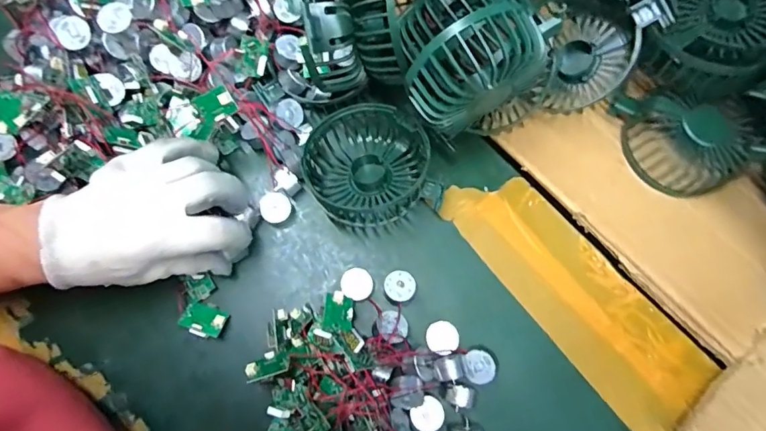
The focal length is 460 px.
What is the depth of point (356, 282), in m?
0.33
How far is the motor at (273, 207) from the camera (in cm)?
35.5
